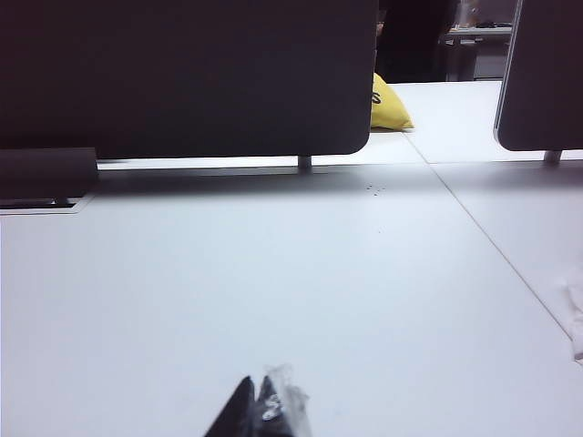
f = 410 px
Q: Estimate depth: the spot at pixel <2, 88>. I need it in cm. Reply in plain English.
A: Close to 58.8 cm.
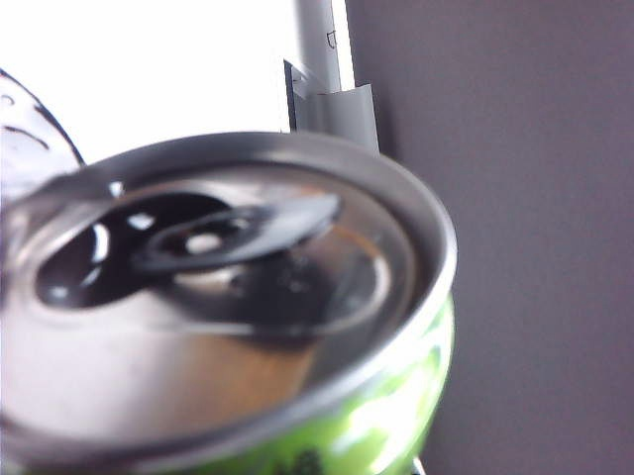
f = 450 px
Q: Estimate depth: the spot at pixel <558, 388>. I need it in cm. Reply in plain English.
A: Close to 39.3 cm.
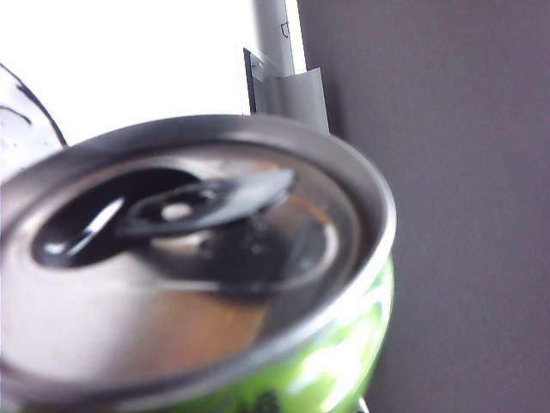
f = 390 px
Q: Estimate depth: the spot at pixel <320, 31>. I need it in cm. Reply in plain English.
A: Close to 52.0 cm.
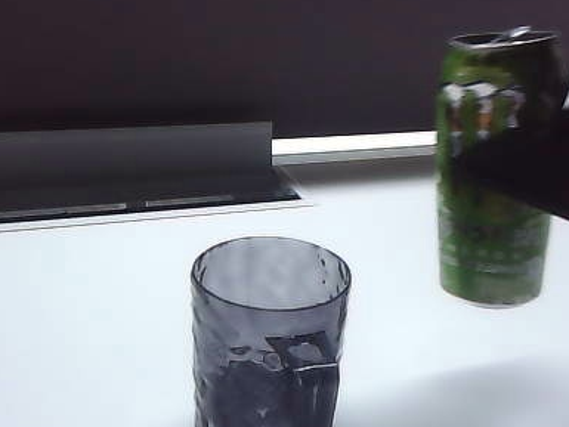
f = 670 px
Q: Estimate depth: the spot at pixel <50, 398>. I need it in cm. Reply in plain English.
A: Close to 36.9 cm.
